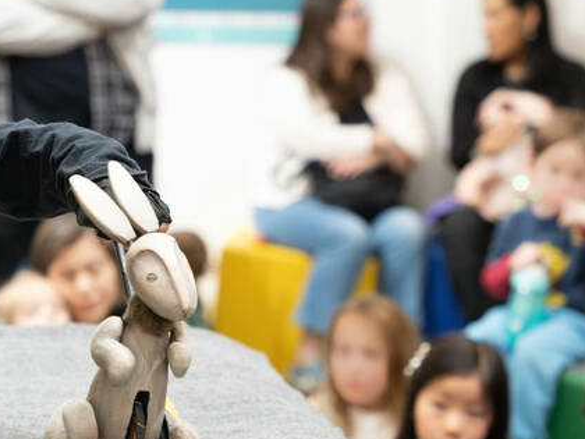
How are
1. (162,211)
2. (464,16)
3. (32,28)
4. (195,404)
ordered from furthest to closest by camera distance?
1. (464,16)
2. (32,28)
3. (195,404)
4. (162,211)

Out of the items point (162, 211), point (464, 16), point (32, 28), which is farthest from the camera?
point (464, 16)

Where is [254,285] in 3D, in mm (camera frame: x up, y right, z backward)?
(-210, -123, -5347)

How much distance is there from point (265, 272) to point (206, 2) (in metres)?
1.21

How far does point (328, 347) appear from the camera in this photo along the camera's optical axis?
13.8 feet

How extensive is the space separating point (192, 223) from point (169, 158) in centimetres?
27

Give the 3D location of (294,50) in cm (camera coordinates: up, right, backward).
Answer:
(54, 1, -541)

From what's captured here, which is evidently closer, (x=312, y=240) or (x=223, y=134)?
(x=312, y=240)

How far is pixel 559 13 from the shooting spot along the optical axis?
5756 millimetres

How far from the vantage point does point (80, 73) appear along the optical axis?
15.5 feet

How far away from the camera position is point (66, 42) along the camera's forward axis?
4.68 m

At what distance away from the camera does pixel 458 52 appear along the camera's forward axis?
5.69 meters

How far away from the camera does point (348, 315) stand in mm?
4121

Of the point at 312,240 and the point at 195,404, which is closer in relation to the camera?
the point at 195,404

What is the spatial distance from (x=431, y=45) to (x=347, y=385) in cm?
207

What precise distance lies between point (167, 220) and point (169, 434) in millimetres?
245

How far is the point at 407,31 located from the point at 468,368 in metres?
2.47

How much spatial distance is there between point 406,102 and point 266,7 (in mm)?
834

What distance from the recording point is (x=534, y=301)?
4.54 meters

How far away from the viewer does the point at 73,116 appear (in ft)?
15.6

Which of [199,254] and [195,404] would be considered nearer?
[195,404]

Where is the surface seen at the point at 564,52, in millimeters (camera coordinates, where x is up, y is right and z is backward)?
(562, 916, -5677)

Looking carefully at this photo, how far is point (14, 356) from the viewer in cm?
250
